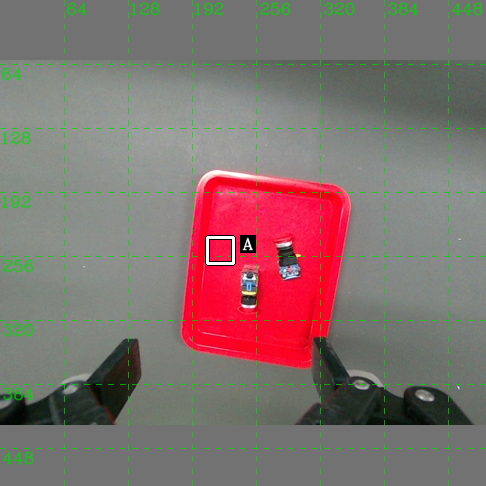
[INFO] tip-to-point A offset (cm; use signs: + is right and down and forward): (-3.6, -2.0, 38.7)
